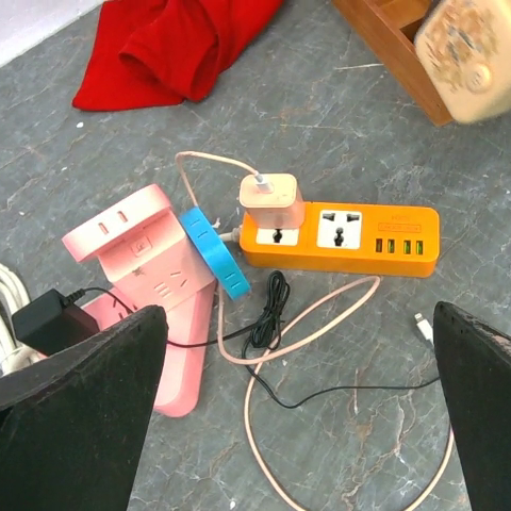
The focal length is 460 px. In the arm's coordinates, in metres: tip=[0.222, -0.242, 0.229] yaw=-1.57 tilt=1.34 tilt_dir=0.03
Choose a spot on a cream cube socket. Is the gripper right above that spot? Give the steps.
Cream cube socket: pixel (273, 207)
Where the gripper would land: (333, 409)
Error right in the picture ≈ -0.035 m
Error up in the picture ≈ 0.131 m
Picture right, in the arm's axes = (cos(yaw), sin(yaw)) = (cos(-1.57), sin(-1.57)) = (0.001, -1.000)
Picture up, in the arm's axes = (-sin(yaw), cos(yaw)) = (1.000, 0.001)
Move = error right * picture right + error up * picture up = -0.035 * (0.001, -1.000) + 0.131 * (1.000, 0.001) = (0.131, 0.035) m
Goal = tip + move = (0.222, -0.242) + (0.131, 0.035) = (0.353, -0.207) m
Length of the move = sqrt(0.131^2 + 0.035^2) = 0.136 m
Lined up (within 0.02 m)? 0.136 >= 0.02, so no
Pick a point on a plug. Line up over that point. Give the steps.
Plug: pixel (50, 324)
Where the gripper would land: (333, 409)
Error right in the picture ≈ -0.182 m
Error up in the picture ≈ 0.046 m
Picture right, in the arm's axes = (cos(yaw), sin(yaw)) = (cos(-1.57), sin(-1.57)) = (0.001, -1.000)
Picture up, in the arm's axes = (-sin(yaw), cos(yaw)) = (1.000, 0.001)
Move = error right * picture right + error up * picture up = -0.182 * (0.001, -1.000) + 0.046 * (1.000, 0.001) = (0.046, 0.182) m
Goal = tip + move = (0.222, -0.242) + (0.046, 0.182) = (0.268, -0.060) m
Length of the move = sqrt(0.046^2 + 0.182^2) = 0.188 m
Lined up to begin with (within 0.02 m)? 0.188 >= 0.02, so no
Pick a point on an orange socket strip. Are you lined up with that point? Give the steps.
Orange socket strip: pixel (355, 238)
Where the gripper would land: (333, 409)
Error right in the picture ≈ 0.023 m
Error up in the picture ≈ 0.124 m
Picture right, in the arm's axes = (cos(yaw), sin(yaw)) = (cos(-1.57), sin(-1.57)) = (0.001, -1.000)
Picture up, in the arm's axes = (-sin(yaw), cos(yaw)) = (1.000, 0.001)
Move = error right * picture right + error up * picture up = 0.023 * (0.001, -1.000) + 0.124 * (1.000, 0.001) = (0.124, -0.023) m
Goal = tip + move = (0.222, -0.242) + (0.124, -0.023) = (0.346, -0.265) m
Length of the move = sqrt(0.124^2 + (-0.023)^2) = 0.126 m
Lined up (within 0.02 m)? 0.126 >= 0.02, so no
